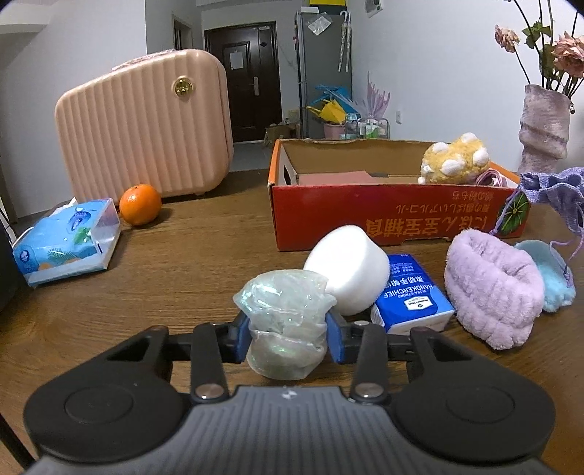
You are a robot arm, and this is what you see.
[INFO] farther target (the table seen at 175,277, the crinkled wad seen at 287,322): The table.
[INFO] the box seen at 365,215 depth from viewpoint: 25.0 cm.
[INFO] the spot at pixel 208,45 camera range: 345.4 cm.
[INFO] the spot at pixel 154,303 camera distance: 21.8 cm.
